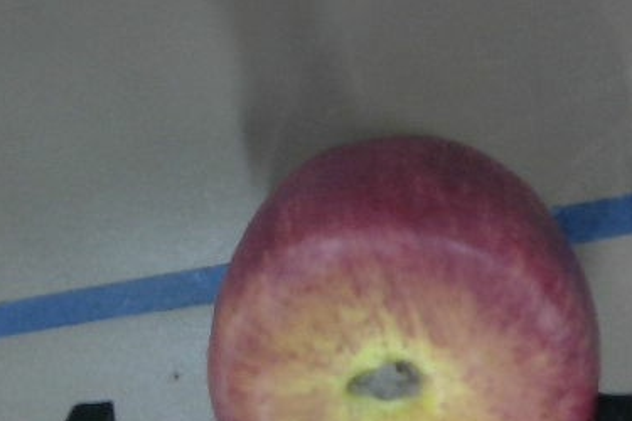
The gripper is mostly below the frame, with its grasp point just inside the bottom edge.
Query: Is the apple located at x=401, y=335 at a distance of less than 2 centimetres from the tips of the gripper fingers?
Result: nope
